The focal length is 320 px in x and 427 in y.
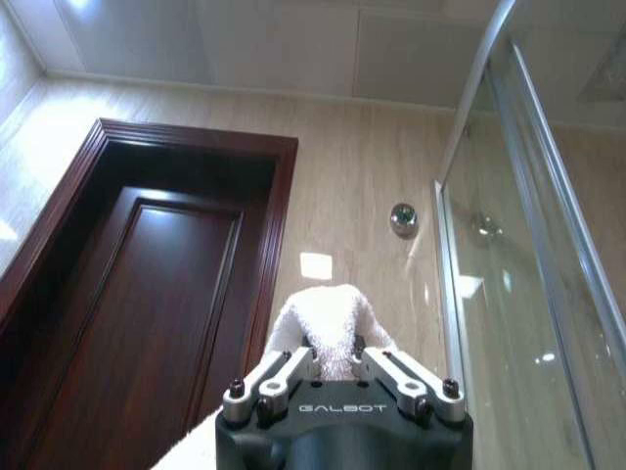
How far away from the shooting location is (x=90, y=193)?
116.7 centimetres

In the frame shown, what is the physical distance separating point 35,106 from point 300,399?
1.801 meters

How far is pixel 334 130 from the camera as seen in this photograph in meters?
1.280

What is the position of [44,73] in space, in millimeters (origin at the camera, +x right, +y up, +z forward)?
(-1264, 578, 1468)

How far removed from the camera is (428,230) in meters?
1.054

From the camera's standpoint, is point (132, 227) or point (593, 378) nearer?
point (593, 378)

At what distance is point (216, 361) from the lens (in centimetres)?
95.8

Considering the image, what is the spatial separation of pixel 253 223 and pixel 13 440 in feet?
2.708

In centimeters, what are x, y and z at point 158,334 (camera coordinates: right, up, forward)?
(-49.6, -22.8, 100.0)

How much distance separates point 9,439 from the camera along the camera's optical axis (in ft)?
2.834

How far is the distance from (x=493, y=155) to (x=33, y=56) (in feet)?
6.171

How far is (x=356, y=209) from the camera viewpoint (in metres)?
1.096

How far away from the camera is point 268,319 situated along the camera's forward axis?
90.2 cm

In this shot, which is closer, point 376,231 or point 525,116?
point 525,116

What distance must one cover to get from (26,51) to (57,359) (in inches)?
43.57

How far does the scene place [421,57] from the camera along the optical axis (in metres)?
1.199

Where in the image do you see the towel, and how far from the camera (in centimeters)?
(328, 329), 19.7 centimeters

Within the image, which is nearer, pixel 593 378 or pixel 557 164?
pixel 593 378
